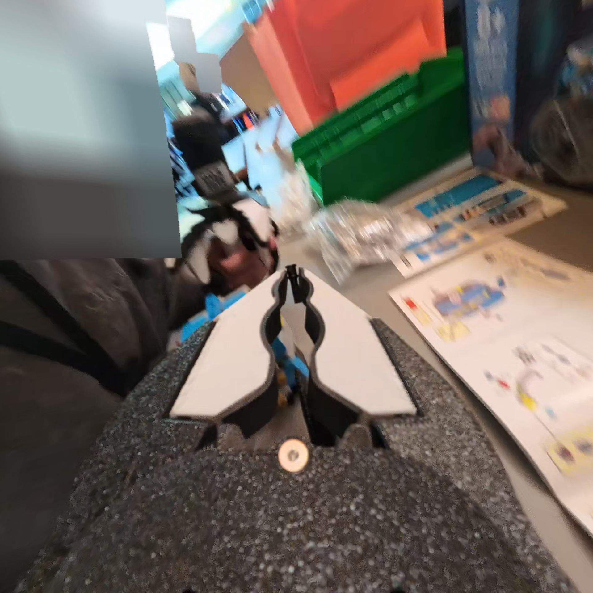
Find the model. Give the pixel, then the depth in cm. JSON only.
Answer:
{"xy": [213, 304], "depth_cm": 19.1}

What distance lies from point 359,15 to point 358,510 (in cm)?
63.0

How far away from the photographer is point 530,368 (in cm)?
16.5

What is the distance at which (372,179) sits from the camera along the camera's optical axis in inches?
14.76

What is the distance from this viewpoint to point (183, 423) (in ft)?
0.201

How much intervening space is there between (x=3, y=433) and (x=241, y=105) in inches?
116.09

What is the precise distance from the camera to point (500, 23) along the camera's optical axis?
0.228m

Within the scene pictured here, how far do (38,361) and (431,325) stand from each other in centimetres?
37.5

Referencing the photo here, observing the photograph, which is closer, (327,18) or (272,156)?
(327,18)

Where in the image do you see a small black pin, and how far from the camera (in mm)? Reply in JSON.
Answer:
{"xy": [292, 272], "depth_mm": 143}

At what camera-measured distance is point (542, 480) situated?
0.466 ft

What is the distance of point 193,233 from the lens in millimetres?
239

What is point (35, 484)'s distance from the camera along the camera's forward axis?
0.672ft

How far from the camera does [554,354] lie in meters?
0.164

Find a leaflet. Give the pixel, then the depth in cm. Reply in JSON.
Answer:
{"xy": [475, 205], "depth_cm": 30.5}

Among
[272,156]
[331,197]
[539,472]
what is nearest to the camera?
[539,472]

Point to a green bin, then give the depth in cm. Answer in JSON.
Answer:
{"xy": [368, 154], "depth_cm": 34.7}

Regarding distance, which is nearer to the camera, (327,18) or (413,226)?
(413,226)

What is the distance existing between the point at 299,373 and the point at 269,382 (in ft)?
0.530

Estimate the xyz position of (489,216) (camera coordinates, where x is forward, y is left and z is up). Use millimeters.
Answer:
(284, -220, 91)

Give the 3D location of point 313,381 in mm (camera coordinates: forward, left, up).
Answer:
(72, -5, -24)
